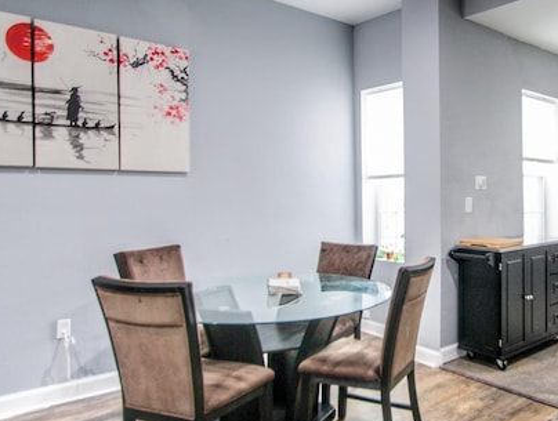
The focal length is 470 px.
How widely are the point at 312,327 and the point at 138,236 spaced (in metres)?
1.50

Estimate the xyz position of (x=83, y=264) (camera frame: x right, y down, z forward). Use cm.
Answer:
(-125, 35, 314)

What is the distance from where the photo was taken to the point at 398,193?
14.1ft

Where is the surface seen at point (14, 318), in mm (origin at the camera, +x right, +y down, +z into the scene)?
(-1568, 643, 2932)

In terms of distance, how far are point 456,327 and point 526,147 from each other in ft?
6.87

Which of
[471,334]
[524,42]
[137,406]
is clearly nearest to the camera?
[137,406]

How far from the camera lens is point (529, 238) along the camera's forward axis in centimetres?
461

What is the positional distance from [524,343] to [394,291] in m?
2.11

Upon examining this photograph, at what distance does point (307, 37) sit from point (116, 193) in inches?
85.3

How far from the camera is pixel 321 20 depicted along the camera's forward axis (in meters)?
4.26

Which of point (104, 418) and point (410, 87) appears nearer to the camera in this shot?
point (104, 418)

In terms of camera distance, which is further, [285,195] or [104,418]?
[285,195]

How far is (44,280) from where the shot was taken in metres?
3.02

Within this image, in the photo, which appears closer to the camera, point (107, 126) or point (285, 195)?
point (107, 126)

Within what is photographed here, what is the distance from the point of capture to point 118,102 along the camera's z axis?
322 centimetres

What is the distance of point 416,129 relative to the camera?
3.61 metres

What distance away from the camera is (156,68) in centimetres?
335

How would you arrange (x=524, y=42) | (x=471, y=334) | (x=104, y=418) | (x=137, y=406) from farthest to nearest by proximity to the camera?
(x=524, y=42) > (x=471, y=334) > (x=104, y=418) > (x=137, y=406)

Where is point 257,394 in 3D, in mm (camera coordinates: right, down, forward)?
(-90, 822, 2103)

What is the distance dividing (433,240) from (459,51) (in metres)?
1.51

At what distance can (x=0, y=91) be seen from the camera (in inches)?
113

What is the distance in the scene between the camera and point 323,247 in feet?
11.8

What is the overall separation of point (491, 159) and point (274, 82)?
1965 mm
